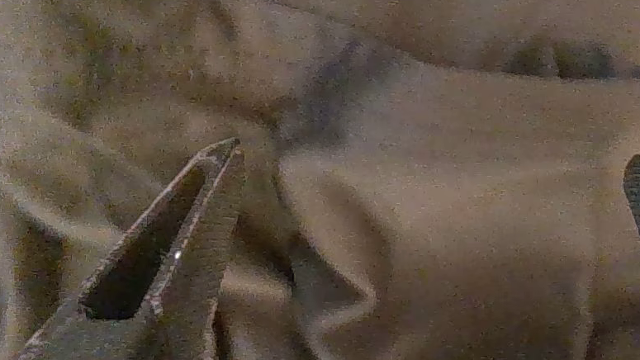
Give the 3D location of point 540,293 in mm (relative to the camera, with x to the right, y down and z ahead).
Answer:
(53, 28, 123)

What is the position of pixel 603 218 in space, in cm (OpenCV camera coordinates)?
(6.9, 0.9, 12.1)

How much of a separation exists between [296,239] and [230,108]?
0.035 meters

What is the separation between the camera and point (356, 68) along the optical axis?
0.124m

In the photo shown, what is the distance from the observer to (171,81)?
12.7 cm

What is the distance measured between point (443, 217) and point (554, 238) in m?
0.028

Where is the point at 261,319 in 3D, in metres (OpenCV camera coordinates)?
(-0.014, 0.033, 0.132)

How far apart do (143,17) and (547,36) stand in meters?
0.095

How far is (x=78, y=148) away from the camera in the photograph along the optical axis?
0.411ft

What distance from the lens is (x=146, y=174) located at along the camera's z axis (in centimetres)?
12.9

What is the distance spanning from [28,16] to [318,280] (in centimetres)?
8.3

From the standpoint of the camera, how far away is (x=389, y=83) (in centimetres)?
12.1

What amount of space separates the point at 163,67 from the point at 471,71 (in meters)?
0.070

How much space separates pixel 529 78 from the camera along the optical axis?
0.119m

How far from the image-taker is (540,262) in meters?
0.122

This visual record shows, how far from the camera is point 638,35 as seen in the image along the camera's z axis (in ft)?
0.402

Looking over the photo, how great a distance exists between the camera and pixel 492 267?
0.123 metres

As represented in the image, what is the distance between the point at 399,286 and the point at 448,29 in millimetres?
65
